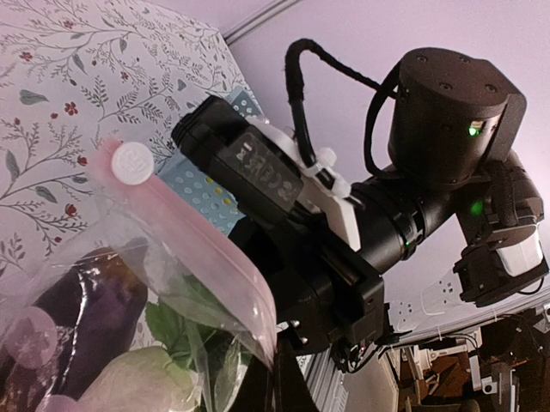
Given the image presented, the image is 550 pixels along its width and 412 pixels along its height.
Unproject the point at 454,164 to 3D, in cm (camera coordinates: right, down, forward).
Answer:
(9.4, -1.9, 13.1)

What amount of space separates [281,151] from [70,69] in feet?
0.971

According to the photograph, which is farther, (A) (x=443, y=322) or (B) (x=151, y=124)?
(A) (x=443, y=322)

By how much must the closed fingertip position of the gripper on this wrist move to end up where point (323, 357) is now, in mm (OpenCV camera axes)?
(96, 241, 402)

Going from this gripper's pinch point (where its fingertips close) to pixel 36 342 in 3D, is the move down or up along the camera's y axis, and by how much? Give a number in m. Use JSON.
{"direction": "down", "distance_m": 0.043}

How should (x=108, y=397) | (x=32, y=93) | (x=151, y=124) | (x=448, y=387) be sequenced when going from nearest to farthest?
(x=108, y=397) < (x=32, y=93) < (x=151, y=124) < (x=448, y=387)

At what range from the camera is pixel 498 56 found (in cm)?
49.9

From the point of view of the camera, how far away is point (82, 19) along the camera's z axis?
10.91 inches

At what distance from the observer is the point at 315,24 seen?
641 mm

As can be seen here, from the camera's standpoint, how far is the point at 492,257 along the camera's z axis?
13.65 inches

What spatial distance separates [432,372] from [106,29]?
4.895 metres

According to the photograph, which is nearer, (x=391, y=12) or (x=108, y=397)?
(x=108, y=397)

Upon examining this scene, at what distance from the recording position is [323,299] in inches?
4.98

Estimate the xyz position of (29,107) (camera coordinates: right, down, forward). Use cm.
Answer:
(-22.5, -8.7, 19.8)

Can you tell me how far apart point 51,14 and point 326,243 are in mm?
394

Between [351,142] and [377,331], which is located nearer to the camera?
[377,331]

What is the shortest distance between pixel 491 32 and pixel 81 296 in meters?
0.884

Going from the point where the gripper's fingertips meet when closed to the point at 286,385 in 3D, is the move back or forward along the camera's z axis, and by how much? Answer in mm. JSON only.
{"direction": "back", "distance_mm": 28}

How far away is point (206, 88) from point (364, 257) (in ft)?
1.471

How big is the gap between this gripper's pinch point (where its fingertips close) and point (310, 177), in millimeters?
68

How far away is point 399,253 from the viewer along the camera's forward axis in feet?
0.518

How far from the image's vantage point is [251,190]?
106 mm

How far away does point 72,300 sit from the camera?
0.582ft

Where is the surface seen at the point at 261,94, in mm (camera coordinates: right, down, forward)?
(-28, -283, 742)

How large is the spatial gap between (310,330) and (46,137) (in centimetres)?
26.7

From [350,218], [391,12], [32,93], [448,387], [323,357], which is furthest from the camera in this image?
[448,387]

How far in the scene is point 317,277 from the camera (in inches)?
5.02
